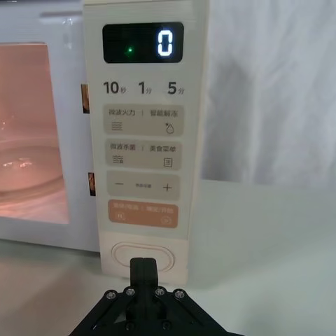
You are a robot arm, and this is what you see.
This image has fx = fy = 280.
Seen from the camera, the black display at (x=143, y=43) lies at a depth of 7.0 inches.
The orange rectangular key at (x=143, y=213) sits 9.1 inches from the camera.
